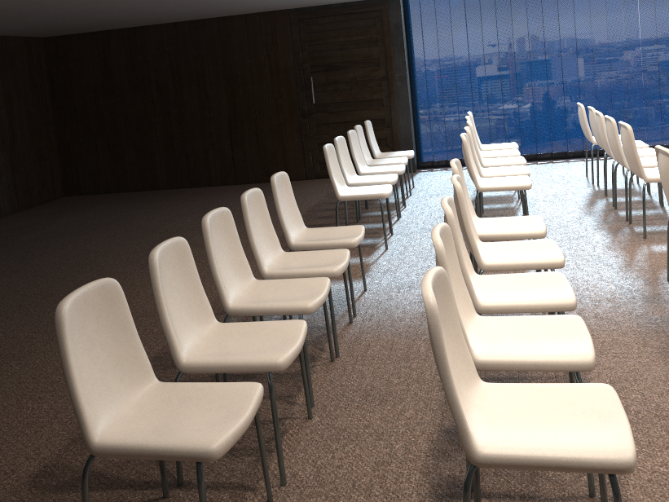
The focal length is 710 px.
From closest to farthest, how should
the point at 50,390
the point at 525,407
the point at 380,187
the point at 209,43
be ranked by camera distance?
the point at 525,407 < the point at 50,390 < the point at 380,187 < the point at 209,43

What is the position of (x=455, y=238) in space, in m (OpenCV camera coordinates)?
(0.52, -0.06, 3.11)

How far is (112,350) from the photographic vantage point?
257cm

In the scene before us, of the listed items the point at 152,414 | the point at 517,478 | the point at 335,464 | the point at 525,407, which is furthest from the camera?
the point at 335,464

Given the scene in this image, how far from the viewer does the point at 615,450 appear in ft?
6.46

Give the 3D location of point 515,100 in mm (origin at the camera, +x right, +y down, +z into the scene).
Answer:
(2505, -2064, 9664)

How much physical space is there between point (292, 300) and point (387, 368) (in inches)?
26.1

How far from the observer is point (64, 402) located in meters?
3.80

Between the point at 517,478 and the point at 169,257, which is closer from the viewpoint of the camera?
the point at 517,478

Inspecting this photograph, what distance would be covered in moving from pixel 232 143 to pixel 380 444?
309 inches

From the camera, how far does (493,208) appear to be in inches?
284

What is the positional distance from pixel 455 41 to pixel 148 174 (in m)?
4.96

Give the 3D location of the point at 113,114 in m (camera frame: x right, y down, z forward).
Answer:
(-3.33, -2.05, 10.62)

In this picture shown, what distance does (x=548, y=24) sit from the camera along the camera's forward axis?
9297mm

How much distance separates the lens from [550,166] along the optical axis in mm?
9333

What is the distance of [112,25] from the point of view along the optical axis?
31.8ft

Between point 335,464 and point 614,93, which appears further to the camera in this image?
point 614,93

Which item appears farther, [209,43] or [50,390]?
[209,43]

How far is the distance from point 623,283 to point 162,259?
308 centimetres

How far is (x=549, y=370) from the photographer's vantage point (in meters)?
2.56

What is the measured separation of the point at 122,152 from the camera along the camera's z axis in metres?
10.7

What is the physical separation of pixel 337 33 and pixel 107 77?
3.57m

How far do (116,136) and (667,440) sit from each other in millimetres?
9392
